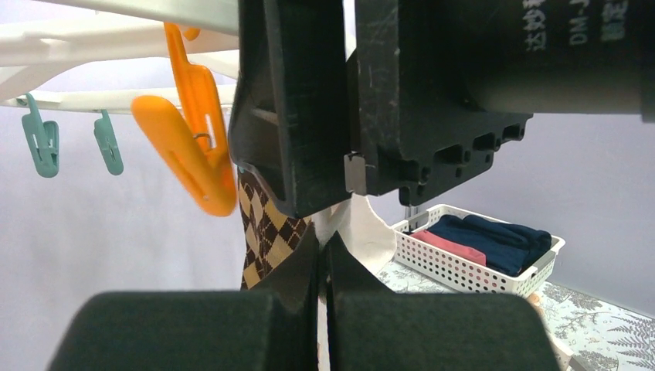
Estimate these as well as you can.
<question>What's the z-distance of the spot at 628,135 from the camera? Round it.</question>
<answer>Depth: 59 centimeters.</answer>
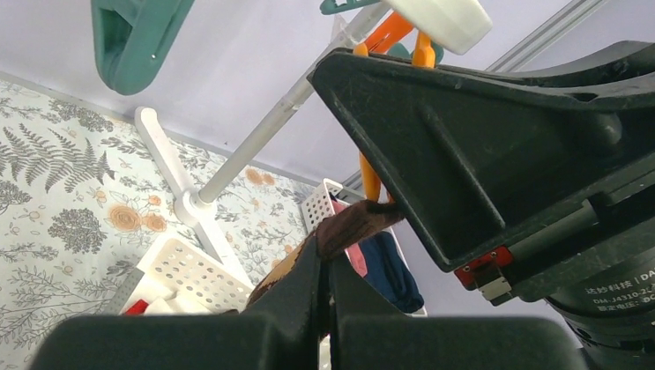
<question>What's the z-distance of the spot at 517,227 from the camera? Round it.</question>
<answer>Depth: 12 centimeters.</answer>
